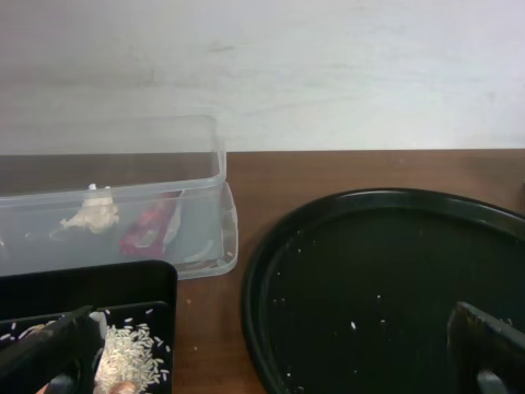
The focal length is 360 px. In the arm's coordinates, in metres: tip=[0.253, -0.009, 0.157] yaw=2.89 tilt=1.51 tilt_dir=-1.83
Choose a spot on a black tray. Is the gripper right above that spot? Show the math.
Black tray: pixel (375, 256)
Where the gripper would land: below the picture
Gap right in the picture ≈ 0.106 m
Gap up in the picture ≈ 0.229 m
Picture right, in the arm's axes = (cos(yaw), sin(yaw)) = (cos(2.89), sin(2.89)) = (-0.969, 0.249)
Picture up, in the arm's axes = (-sin(yaw), cos(yaw)) = (-0.249, -0.969)
Move = gap right × picture right + gap up × picture up = 0.106 × (-0.969, 0.249) + 0.229 × (-0.249, -0.969) = (-0.160, -0.196) m
Target = tip + move = (0.253, -0.009) + (-0.160, -0.196) = (0.093, -0.205) m
Distance to move = √((-0.160)² + (-0.196)²) = 0.253 m
Lined up (within 0.02 m)? 0.253 ≥ 0.02, so no
